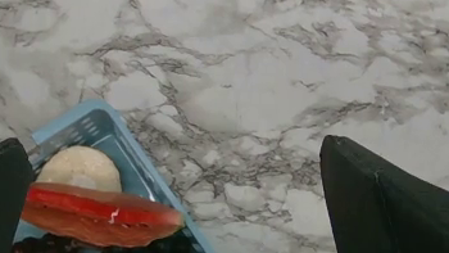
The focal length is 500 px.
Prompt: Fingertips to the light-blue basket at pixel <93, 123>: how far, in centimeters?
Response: 29.5 cm

